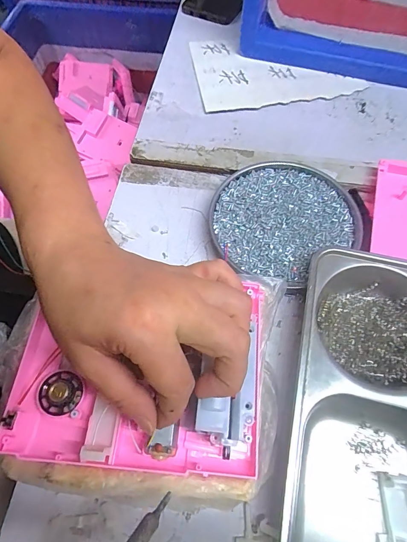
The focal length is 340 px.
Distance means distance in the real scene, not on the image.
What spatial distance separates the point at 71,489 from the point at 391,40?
1.896 ft

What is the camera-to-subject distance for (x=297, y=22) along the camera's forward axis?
0.451m

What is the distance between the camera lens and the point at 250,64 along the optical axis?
0.445 metres

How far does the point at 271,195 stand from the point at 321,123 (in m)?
0.134

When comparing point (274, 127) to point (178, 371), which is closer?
point (178, 371)

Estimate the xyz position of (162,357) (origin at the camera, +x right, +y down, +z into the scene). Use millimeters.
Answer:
(-21, 45, 174)

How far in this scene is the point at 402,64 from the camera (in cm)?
42.1

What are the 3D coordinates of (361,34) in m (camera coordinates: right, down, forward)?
(0.204, -0.305, 0.438)

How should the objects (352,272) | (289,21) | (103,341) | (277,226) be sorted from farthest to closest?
(289,21)
(277,226)
(352,272)
(103,341)

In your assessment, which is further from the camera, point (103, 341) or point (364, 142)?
point (364, 142)

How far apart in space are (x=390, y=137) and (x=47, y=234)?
37.6 centimetres

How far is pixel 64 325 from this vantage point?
0.184 m

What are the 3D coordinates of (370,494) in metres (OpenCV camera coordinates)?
(0.117, 0.157, 0.238)

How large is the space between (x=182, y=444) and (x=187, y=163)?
272 millimetres

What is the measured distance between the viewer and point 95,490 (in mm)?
201

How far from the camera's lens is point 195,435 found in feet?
0.740

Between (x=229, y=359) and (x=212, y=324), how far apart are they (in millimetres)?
21

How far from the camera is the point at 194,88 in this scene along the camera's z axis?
0.416m

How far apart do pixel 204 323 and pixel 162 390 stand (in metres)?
0.041

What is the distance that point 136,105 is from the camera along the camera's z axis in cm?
100.7

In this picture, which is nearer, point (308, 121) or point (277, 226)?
point (277, 226)

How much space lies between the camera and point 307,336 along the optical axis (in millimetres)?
251

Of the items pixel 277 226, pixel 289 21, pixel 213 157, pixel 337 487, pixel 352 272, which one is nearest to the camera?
pixel 337 487
